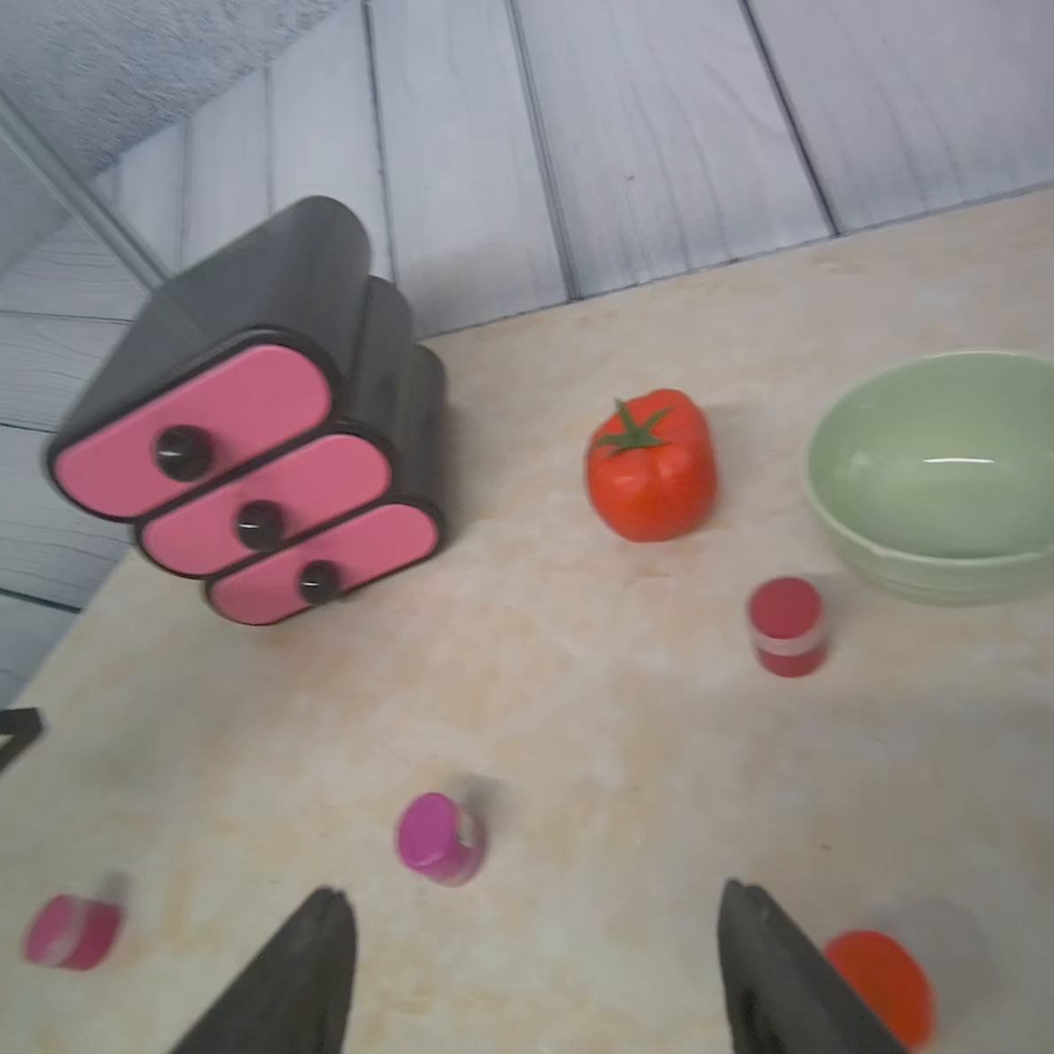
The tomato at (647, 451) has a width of 68mm.
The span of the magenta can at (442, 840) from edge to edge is 41mm.
